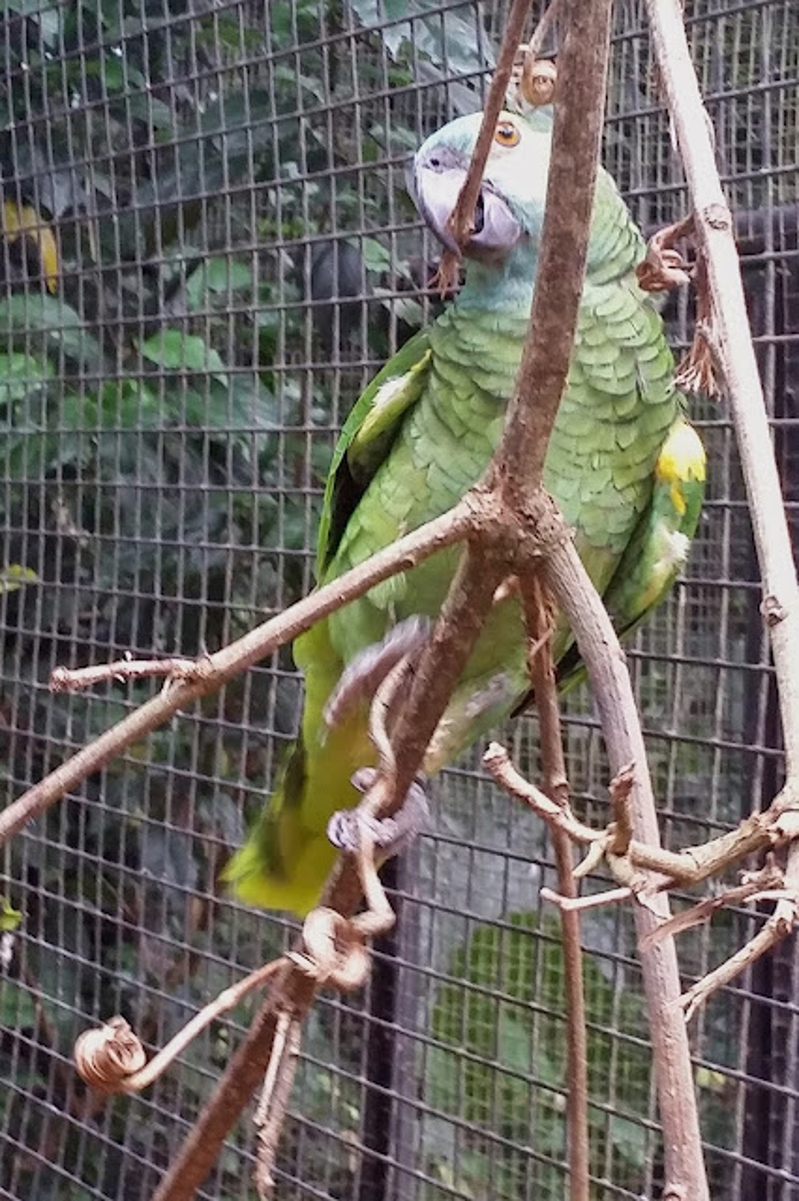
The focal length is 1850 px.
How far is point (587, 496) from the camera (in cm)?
67.6
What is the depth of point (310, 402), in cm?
91.9
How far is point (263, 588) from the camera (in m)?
0.955
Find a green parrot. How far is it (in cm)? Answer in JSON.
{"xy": [451, 447], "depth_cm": 68.1}
